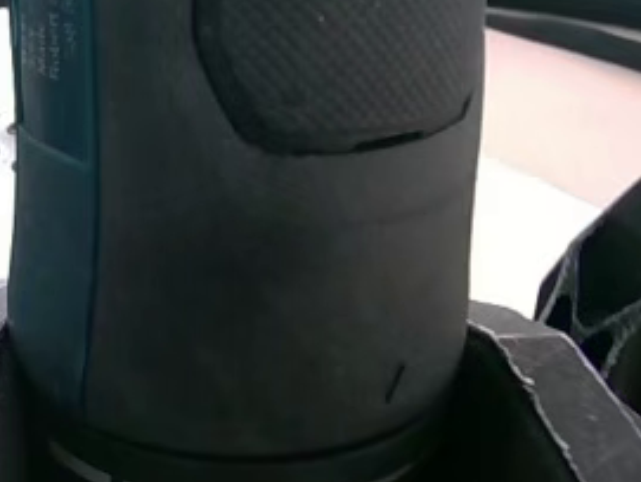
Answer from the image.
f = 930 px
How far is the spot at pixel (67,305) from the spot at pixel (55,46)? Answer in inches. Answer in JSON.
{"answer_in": 0.8}
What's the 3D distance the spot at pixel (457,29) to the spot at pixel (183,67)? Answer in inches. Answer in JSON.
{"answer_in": 0.8}
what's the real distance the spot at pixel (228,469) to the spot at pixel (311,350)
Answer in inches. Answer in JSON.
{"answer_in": 0.4}
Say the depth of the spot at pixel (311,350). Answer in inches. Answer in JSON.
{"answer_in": 2.7}
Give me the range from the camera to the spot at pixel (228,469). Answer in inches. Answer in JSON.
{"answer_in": 2.8}
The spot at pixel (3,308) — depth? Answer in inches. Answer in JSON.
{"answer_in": 3.2}
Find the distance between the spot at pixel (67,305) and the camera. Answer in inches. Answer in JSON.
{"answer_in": 2.7}
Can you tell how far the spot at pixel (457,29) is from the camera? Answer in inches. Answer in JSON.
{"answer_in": 2.6}
